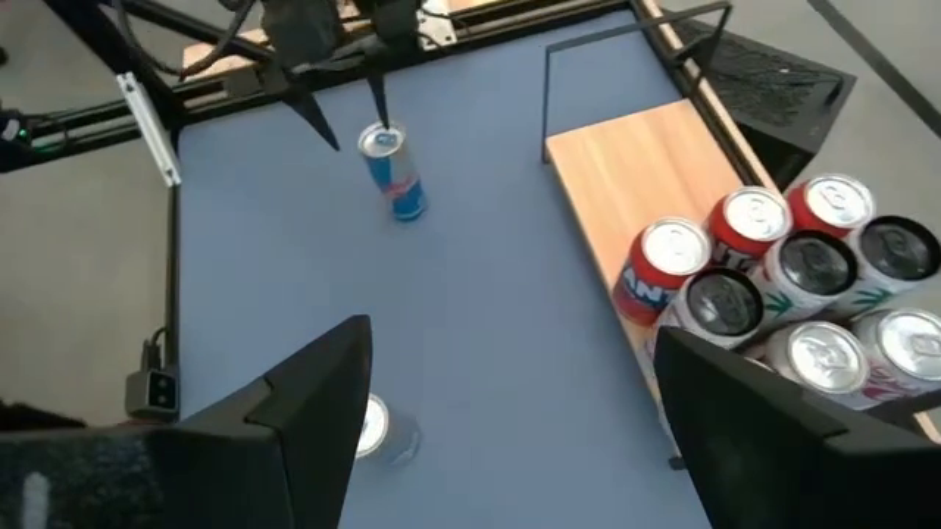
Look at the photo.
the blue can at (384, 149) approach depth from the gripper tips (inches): 17.1
